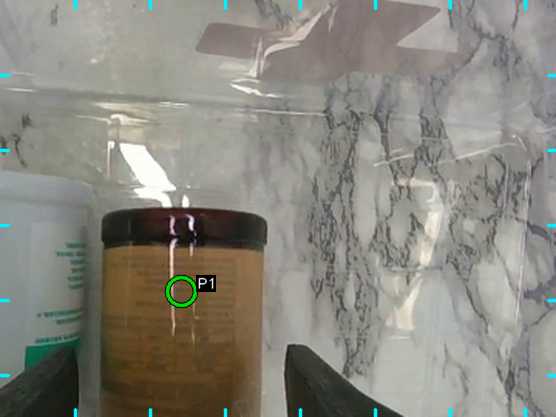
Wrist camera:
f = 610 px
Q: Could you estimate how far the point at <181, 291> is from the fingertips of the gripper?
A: Approximately 1.6 centimetres.
